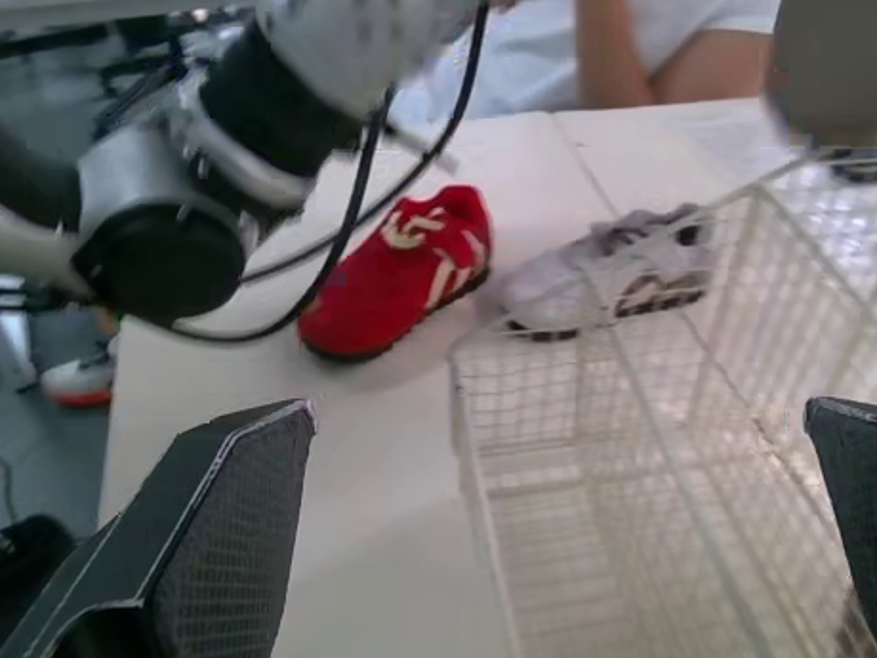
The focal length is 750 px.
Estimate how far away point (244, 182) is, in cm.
29.4
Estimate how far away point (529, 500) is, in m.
0.422
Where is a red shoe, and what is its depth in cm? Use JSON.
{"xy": [389, 260], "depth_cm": 48.9}
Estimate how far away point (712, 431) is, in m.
0.446
